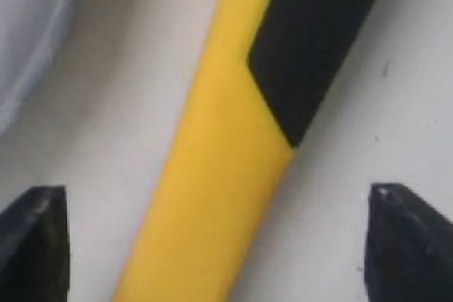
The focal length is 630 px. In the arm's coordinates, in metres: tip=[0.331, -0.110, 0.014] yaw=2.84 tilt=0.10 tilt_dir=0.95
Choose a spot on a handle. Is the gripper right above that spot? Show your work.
Handle: pixel (216, 155)
Spot straight below the gripper: (222, 172)
Gap right in the picture ≈ -0.001 m
Gap up in the picture ≈ 0.004 m
Picture right, in the arm's axes = (cos(yaw), sin(yaw)) = (cos(2.84), sin(2.84)) = (-0.955, 0.297)
Picture up, in the arm's axes = (-sin(yaw), cos(yaw)) = (-0.297, -0.955)
Move = gap right * picture right + gap up * picture up = -0.001 * (-0.955, 0.297) + 0.004 * (-0.297, -0.955) = (0.000, -0.004) m
Goal = tip + move = (0.331, -0.110) + (0.000, -0.004) = (0.331, -0.114) m
Distance to move = sqrt(0.000^2 + (-0.004)^2) = 0.004 m
Lined up (within 0.02 m)? 0.004 < 0.02, so yes
